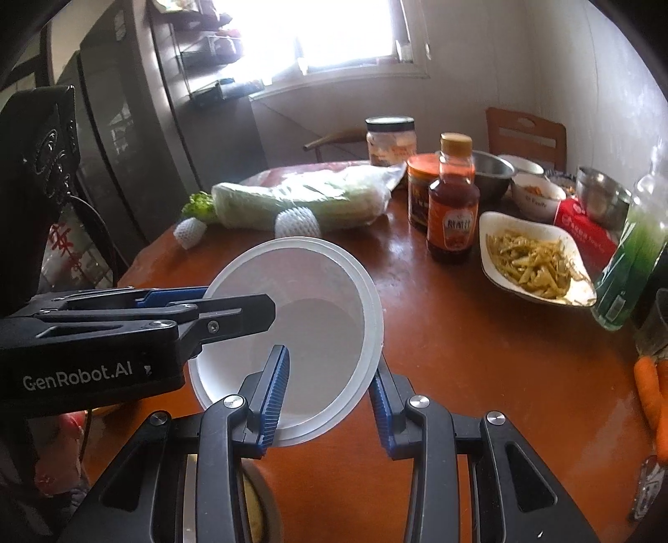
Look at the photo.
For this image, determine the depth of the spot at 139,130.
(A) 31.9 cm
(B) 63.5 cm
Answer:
(B) 63.5 cm
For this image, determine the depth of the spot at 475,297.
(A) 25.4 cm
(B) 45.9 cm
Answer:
(A) 25.4 cm
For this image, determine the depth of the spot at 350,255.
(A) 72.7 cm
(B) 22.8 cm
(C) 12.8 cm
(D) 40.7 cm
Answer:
(C) 12.8 cm
